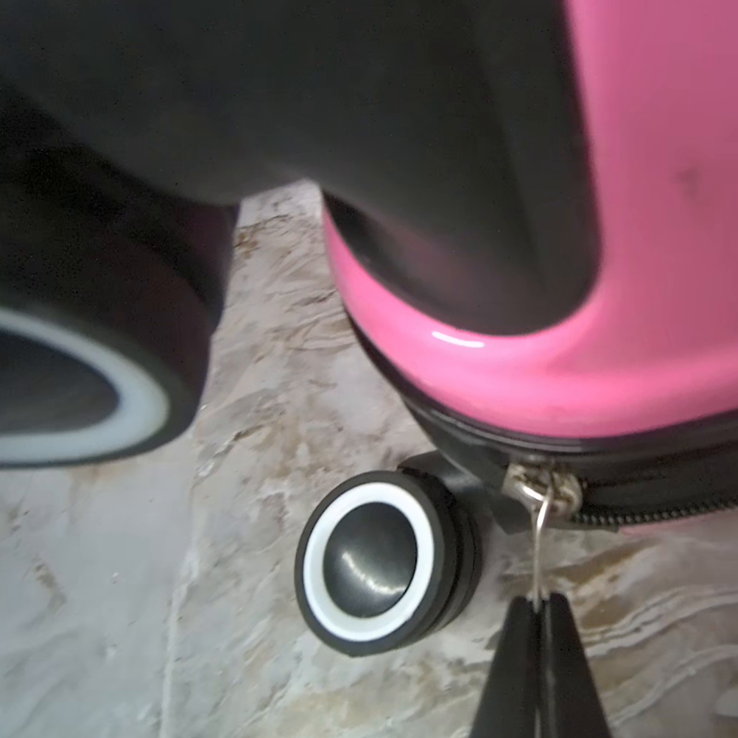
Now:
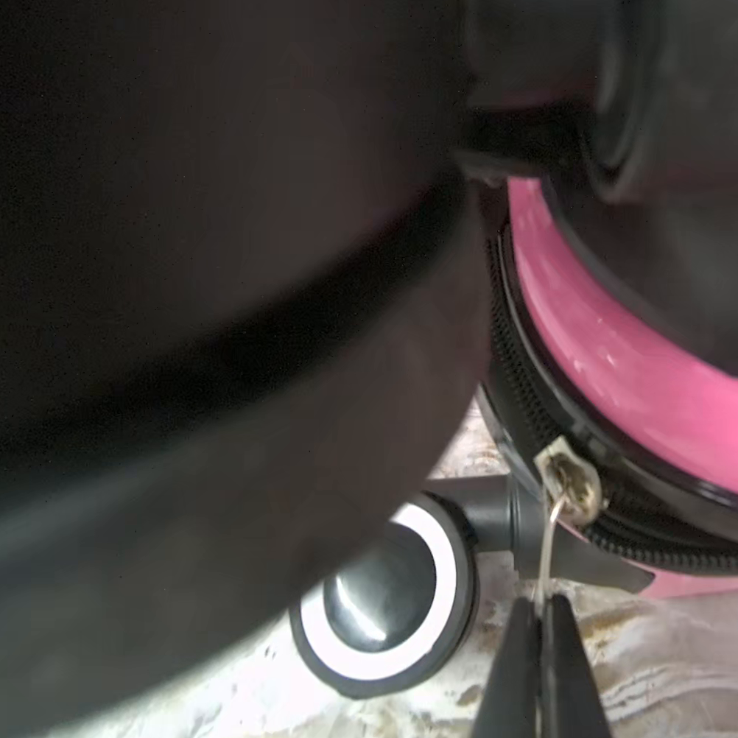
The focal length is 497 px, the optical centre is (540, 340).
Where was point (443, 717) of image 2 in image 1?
[474, 661]
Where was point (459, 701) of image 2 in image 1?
[487, 646]
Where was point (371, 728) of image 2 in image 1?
[414, 677]
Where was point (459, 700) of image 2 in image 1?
[487, 644]
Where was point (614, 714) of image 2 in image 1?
[630, 640]
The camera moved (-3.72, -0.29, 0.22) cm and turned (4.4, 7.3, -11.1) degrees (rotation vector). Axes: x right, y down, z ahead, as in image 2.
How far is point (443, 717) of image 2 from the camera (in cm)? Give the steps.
Match in image 1: (474, 661)
Lens distortion: small, but non-square pixels can throw off triangulation
Estimated depth ≈ 17.2 cm
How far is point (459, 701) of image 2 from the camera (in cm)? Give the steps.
Match in image 1: (487, 646)
Lens distortion: small, but non-square pixels can throw off triangulation
Estimated depth ≈ 17.4 cm
